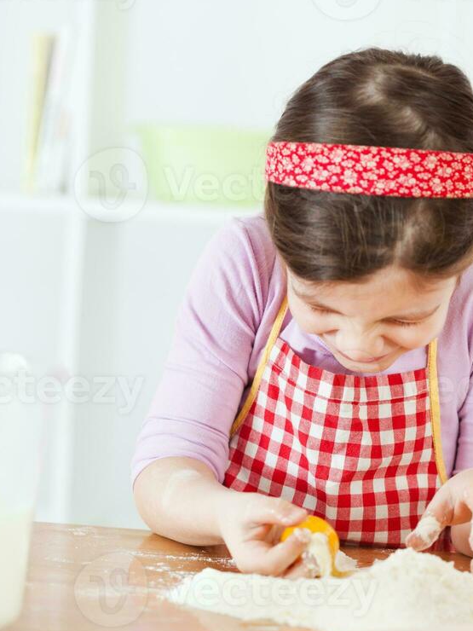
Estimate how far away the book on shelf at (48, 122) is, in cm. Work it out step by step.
Edge pixels: (50, 32), (46, 194)
Actual size: about 32.0 cm
Apparent size = sqrt((50 - 46)^2 + (194 - 32)^2) = 162 px
Focal length: about 1050 px
Distance from the camera = focal length * actual size / apparent size = 1050 * 32.0 / 162 = 207.4 cm
